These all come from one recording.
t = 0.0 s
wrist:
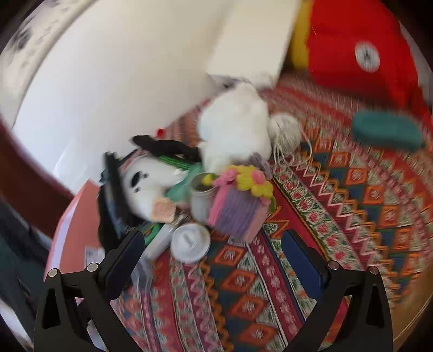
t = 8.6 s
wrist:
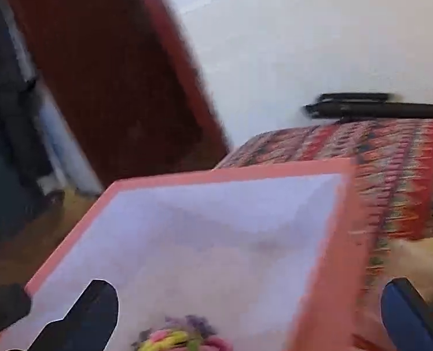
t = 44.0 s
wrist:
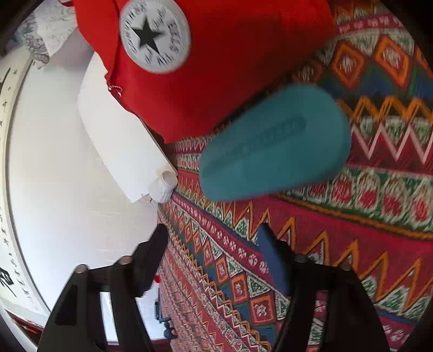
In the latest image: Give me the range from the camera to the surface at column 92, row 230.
In camera coordinates, the surface at column 92, row 230 has a depth of 61.2 centimetres.

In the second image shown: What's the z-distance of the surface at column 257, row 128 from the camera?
The camera sees the surface at column 257, row 128 at a depth of 97.8 centimetres.

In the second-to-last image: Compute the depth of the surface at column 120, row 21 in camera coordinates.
The surface at column 120, row 21 sits 171.5 centimetres from the camera.

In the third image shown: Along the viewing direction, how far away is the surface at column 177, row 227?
The scene depth at the surface at column 177, row 227 is 38.6 centimetres.

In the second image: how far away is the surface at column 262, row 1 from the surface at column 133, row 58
The estimated distance from the surface at column 262, row 1 to the surface at column 133, row 58 is 123.0 centimetres.

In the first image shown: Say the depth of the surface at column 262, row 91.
The distance between the lens and the surface at column 262, row 91 is 46.8 centimetres.

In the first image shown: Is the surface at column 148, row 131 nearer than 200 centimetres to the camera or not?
Yes

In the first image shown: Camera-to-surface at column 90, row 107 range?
The surface at column 90, row 107 appears at a camera distance of 62.5 centimetres.

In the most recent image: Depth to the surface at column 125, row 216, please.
The surface at column 125, row 216 sits 68.2 centimetres from the camera.

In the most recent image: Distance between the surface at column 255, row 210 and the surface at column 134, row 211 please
The distance of the surface at column 255, row 210 from the surface at column 134, row 211 is about 67.6 centimetres.

